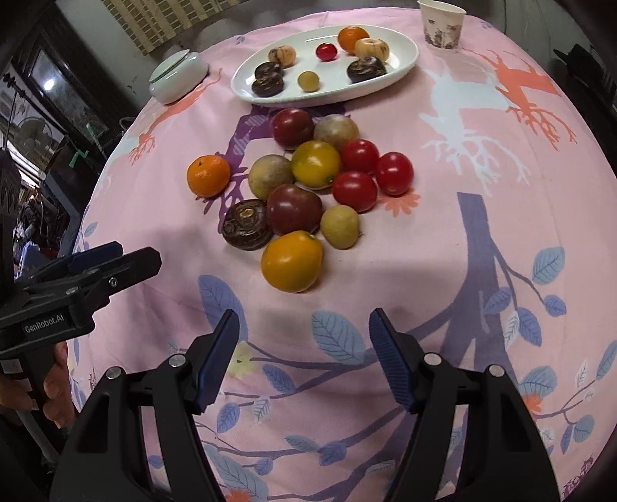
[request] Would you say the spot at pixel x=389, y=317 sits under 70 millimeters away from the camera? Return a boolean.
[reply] false
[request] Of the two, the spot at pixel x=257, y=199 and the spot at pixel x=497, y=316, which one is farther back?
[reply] The spot at pixel x=257, y=199 is further away.
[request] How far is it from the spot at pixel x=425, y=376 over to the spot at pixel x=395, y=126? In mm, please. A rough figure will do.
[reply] Straight line: 211 millimeters.
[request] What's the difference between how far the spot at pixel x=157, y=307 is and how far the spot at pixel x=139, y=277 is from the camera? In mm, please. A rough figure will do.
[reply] The spot at pixel x=157, y=307 sits 85 millimeters further back.
